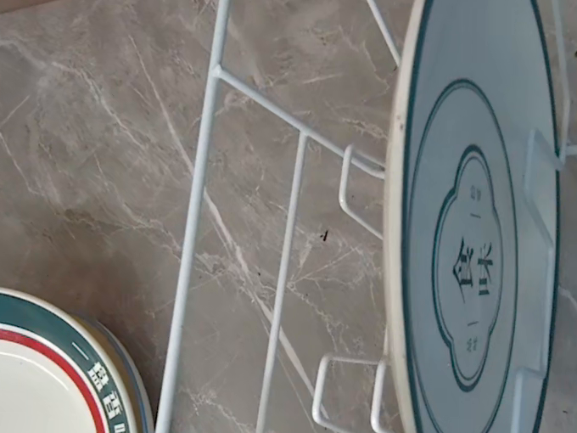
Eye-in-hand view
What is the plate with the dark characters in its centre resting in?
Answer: A white wire rack
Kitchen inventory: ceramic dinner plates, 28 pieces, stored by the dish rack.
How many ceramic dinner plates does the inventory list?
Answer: The inventory lists 28 ceramic dinner plates.
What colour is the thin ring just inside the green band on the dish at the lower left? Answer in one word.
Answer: Red
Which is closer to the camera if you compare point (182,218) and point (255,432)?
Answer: Point (255,432).
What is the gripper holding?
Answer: No gripper can be seen in the photo, and nothing is visibly being held.
